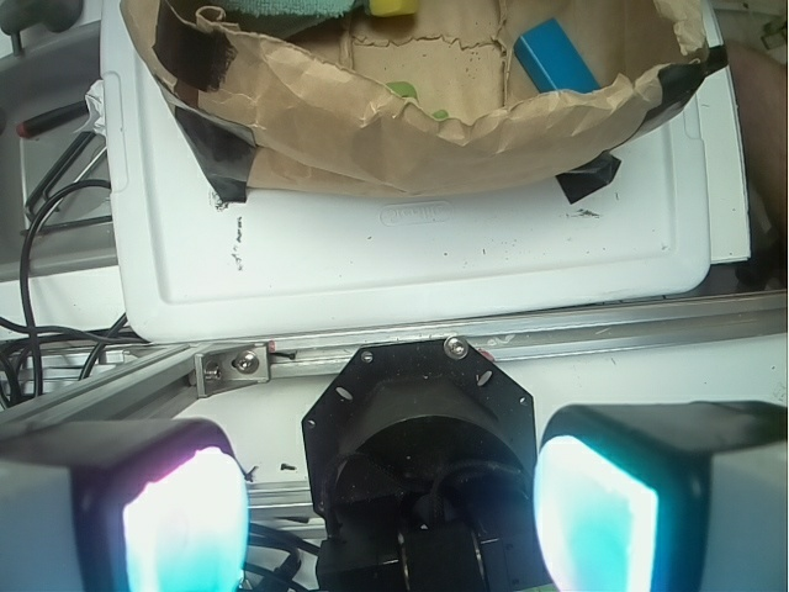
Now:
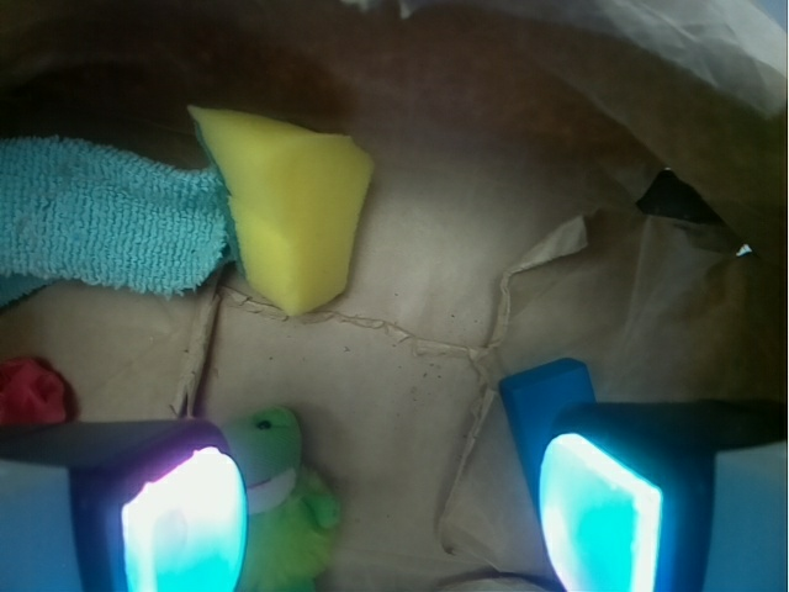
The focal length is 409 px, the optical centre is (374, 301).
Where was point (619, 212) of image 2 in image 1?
out of view
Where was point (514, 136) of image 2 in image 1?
out of view
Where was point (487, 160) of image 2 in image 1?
out of view
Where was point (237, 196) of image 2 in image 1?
out of view
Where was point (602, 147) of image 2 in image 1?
out of view
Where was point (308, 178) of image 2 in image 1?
out of view
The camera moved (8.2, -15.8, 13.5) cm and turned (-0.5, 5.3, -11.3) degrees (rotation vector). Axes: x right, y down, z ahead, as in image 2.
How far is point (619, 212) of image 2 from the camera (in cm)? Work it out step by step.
Same point in image 1: out of view, so can't triangulate
Depth by eye ≈ 15.6 cm
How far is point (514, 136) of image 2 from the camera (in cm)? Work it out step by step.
Same point in image 1: out of view, so can't triangulate
Depth by eye ≈ 15.0 cm
